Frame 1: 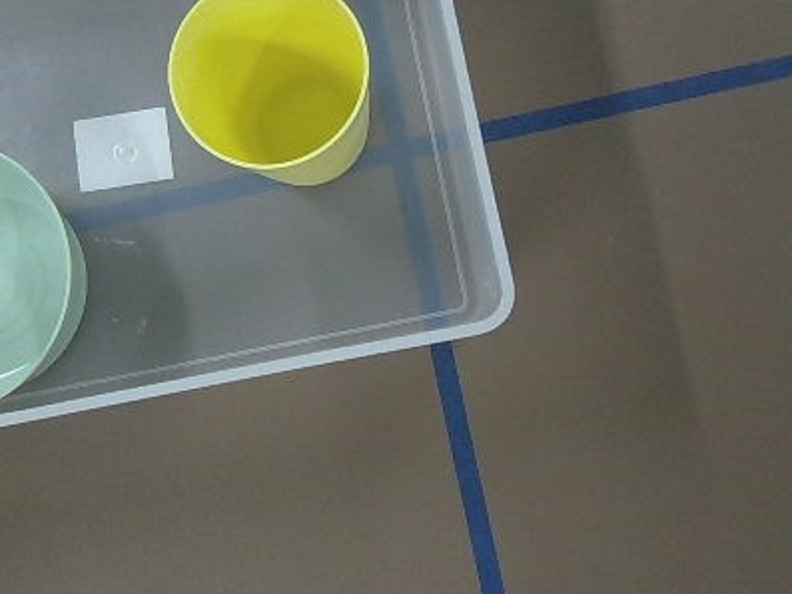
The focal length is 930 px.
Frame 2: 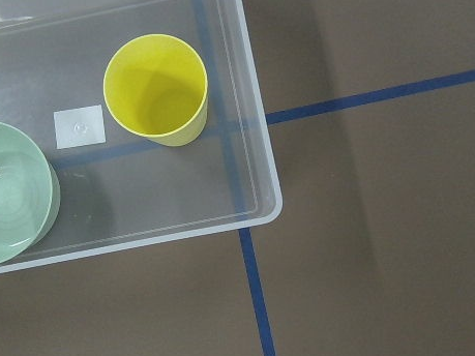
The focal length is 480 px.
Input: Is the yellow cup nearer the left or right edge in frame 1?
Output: left
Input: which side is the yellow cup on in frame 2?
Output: left
